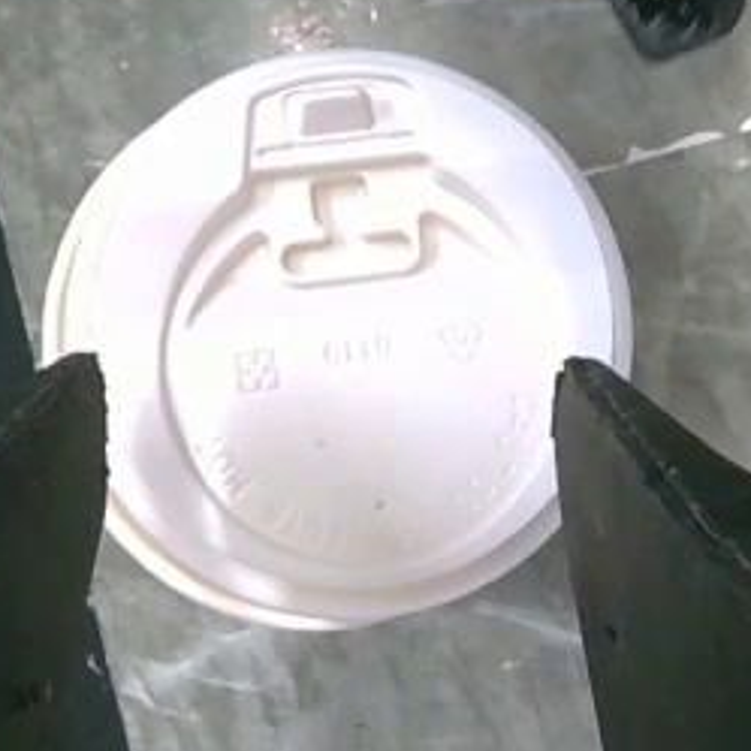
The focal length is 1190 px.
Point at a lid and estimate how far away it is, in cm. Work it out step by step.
Pixel: (333, 339)
Edge pixels: (245, 67), (442, 602)
Size in the image = √((442 - 245)² + (602 - 67)²) = 570 px
True size ≈ 8.7 cm
Depth = focal length · true size / size in the image = 1190 · 8.7 / 570 = 18.2 cm
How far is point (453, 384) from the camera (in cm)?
17.5
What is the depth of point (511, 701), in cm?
29.3
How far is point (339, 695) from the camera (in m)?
0.304
